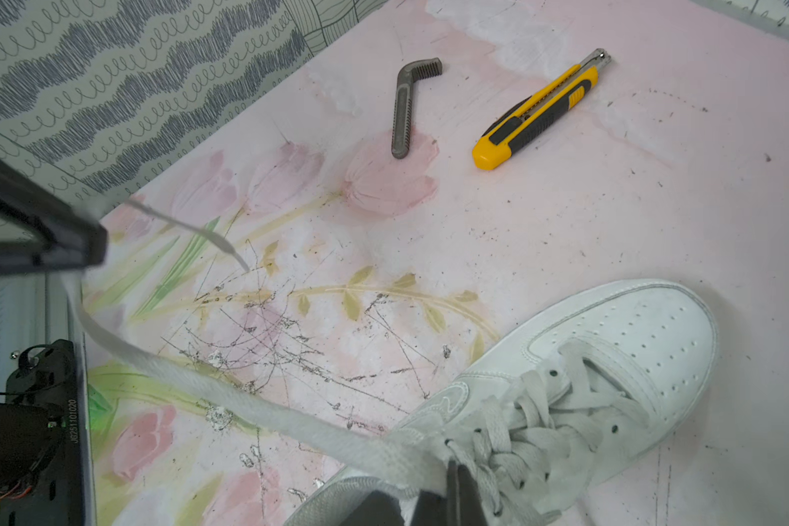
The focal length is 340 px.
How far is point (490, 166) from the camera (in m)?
0.307
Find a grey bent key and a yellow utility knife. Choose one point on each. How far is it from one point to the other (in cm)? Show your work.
Grey bent key: pixel (419, 69), depth ≈ 37.7 cm
Yellow utility knife: pixel (533, 115), depth ≈ 30.3 cm
Gap across the image ≈ 13.7 cm
Depth gap = 37.7 − 30.3 = 7.4 cm
Total distance = √(gap across the image² + depth gap²) = √(13.7² + 7.4²) = 15.6 cm
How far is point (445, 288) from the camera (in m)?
0.282
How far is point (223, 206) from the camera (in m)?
0.392
